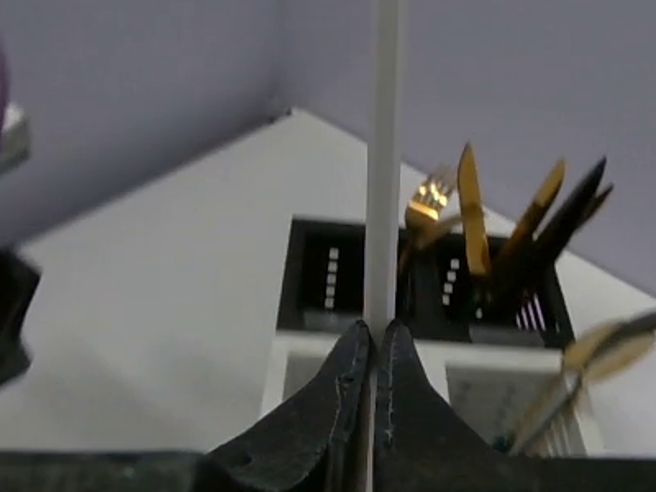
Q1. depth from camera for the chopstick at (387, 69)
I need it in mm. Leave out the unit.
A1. 121

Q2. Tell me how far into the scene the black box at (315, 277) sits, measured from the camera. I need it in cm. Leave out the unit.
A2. 47.3

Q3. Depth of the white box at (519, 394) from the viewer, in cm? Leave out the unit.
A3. 38.0

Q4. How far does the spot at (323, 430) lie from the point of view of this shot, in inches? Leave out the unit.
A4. 3.4

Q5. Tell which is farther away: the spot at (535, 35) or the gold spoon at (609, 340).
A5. spot at (535, 35)

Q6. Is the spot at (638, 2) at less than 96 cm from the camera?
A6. yes

